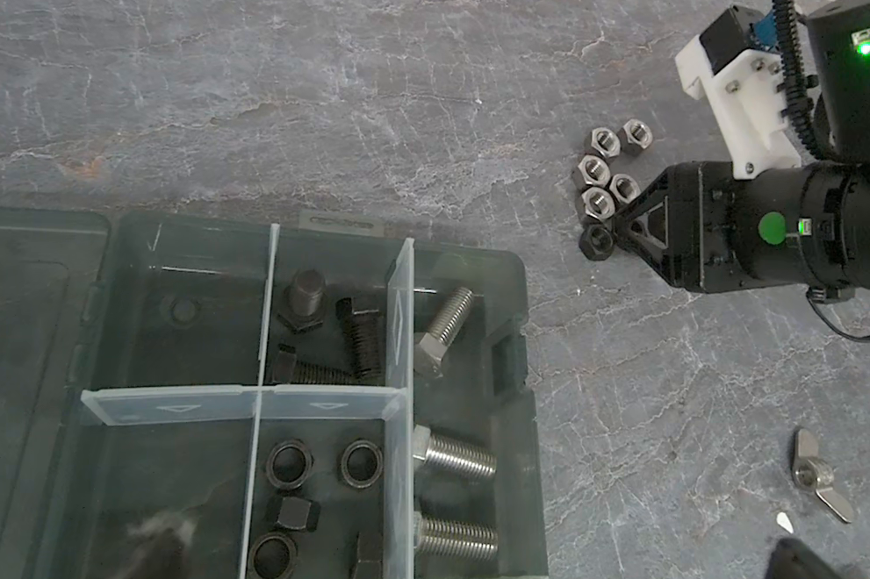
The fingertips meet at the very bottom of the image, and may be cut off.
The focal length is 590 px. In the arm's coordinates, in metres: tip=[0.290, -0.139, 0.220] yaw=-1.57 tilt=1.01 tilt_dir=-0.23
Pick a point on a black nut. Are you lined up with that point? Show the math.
Black nut: at (294, 512)
Going straight down, the gripper lands at: (309, 574)
Gap right in the picture ≈ -0.012 m
Gap up in the picture ≈ 0.022 m
Picture right, in the arm's axes = (cos(yaw), sin(yaw)) = (cos(-1.57), sin(-1.57)) = (0.001, -1.000)
Picture up, in the arm's axes = (-sin(yaw), cos(yaw)) = (1.000, 0.001)
Move = gap right × picture right + gap up × picture up = -0.012 × (0.001, -1.000) + 0.022 × (1.000, 0.001) = (0.022, 0.012) m
New position = tip + move = (0.290, -0.139) + (0.022, 0.012) = (0.312, -0.127) m
Distance to move = √(0.022² + 0.012²) = 0.025 m
Lined up (within 0.02 m)? 0.025 ≥ 0.02, so no
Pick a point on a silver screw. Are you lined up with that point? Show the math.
Silver screw: at (447, 454)
Going straight down, the gripper lands at: (309, 574)
Gap right in the picture ≈ 0.059 m
Gap up in the picture ≈ 0.048 m
Picture right, in the arm's axes = (cos(yaw), sin(yaw)) = (cos(-1.57), sin(-1.57)) = (0.001, -1.000)
Picture up, in the arm's axes = (-sin(yaw), cos(yaw)) = (1.000, 0.001)
Move = gap right × picture right + gap up × picture up = 0.059 × (0.001, -1.000) + 0.048 × (1.000, 0.001) = (0.048, -0.059) m
New position = tip + move = (0.290, -0.139) + (0.048, -0.059) = (0.338, -0.198) m
Distance to move = √(0.048² + (-0.059)²) = 0.076 m
Lined up (within 0.02 m)? 0.076 ≥ 0.02, so no
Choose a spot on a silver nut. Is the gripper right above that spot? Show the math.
Silver nut: at (599, 202)
Going straight down, the gripper lands at: (309, 574)
Gap right in the picture ≈ 0.171 m
Gap up in the picture ≈ 0.212 m
Picture right, in the arm's axes = (cos(yaw), sin(yaw)) = (cos(-1.57), sin(-1.57)) = (0.001, -1.000)
Picture up, in the arm's axes = (-sin(yaw), cos(yaw)) = (1.000, 0.001)
Move = gap right × picture right + gap up × picture up = 0.171 × (0.001, -1.000) + 0.212 × (1.000, 0.001) = (0.212, -0.171) m
New position = tip + move = (0.290, -0.139) + (0.212, -0.171) = (0.502, -0.310) m
Distance to move = √(0.212² + (-0.171)²) = 0.272 m
Lined up (within 0.02 m)? 0.272 ≥ 0.02, so no
